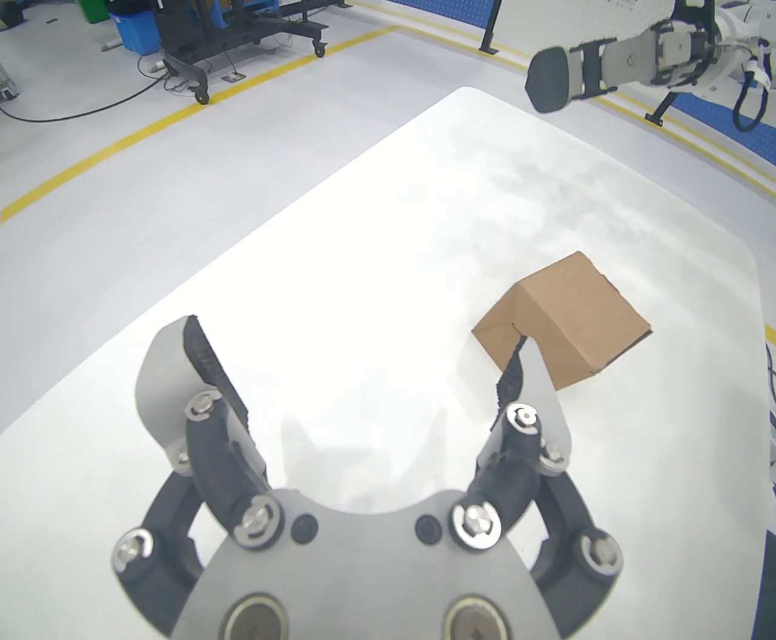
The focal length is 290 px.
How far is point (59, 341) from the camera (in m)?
0.847
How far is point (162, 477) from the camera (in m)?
0.192
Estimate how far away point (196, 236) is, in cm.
109.1
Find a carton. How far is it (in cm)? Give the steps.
Pixel: (566, 319)
Edge pixels: (522, 278), (595, 374)
Span in the image = √((595 − 522)² + (374 − 278)²) = 121 px
Physical span ≈ 8.1 cm
Depth = focal length × physical span ÷ span in the image = 290 × 8.1 ÷ 121 = 19.4 cm
